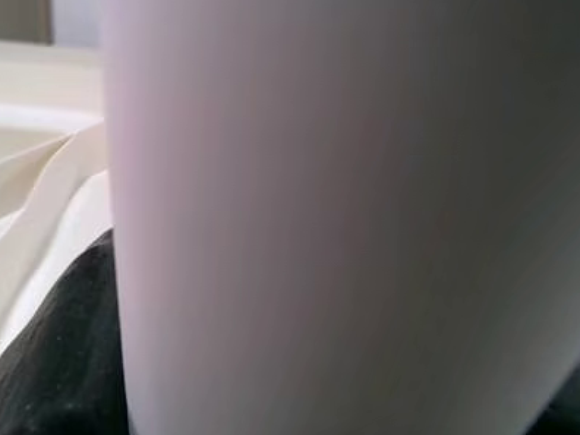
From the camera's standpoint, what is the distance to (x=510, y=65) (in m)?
0.042

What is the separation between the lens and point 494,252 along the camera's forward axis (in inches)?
1.95

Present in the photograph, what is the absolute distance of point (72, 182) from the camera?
0.322 metres

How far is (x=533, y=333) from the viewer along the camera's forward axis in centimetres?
5.6

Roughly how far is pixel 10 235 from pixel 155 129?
0.235m

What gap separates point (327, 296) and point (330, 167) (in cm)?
1.2

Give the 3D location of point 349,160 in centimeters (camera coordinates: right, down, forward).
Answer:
(0.4, -0.4, 4.6)

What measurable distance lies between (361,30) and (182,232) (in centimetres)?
2.5

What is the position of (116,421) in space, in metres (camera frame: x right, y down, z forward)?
(-0.018, 0.020, 0.059)

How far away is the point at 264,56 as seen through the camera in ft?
0.144

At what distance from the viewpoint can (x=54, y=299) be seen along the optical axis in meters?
0.067

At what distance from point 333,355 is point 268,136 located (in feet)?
0.071

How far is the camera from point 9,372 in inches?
2.29

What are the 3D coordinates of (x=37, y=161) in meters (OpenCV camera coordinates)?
(-0.144, -0.031, 0.323)

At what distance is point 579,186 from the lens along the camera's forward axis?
0.047m

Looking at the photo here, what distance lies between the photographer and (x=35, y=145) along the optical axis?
1.141 ft
